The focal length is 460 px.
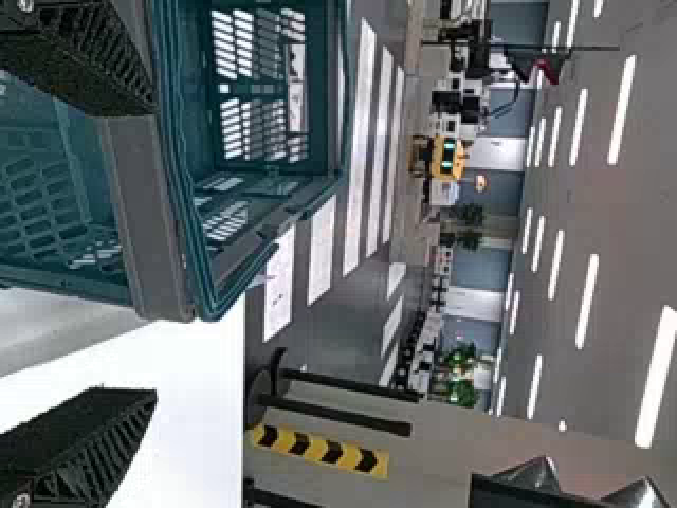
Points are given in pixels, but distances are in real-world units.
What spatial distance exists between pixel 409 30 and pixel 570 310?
4539mm

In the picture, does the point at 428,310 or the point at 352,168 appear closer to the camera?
the point at 352,168

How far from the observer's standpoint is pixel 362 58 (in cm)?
394.5

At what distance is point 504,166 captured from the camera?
1275.5cm

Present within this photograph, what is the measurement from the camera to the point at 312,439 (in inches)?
98.97

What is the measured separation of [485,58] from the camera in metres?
8.939

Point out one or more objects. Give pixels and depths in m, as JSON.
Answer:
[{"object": "crate", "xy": [151, 223], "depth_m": 0.231}]

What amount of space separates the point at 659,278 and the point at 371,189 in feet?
8.976

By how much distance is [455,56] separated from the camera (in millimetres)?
8162

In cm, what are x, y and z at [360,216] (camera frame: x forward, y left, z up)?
(455.5, -21.6, 36.7)

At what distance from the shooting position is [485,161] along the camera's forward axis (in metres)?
12.977

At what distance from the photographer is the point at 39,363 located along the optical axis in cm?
29.6

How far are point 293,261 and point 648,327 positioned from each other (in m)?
3.249

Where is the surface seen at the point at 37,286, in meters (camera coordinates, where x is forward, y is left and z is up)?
(0.277, 0.185, -0.020)

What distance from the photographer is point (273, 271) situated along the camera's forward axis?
2626 mm

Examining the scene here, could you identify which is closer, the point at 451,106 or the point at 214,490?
the point at 214,490

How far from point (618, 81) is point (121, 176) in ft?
22.942

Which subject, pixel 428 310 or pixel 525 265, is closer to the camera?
pixel 525 265
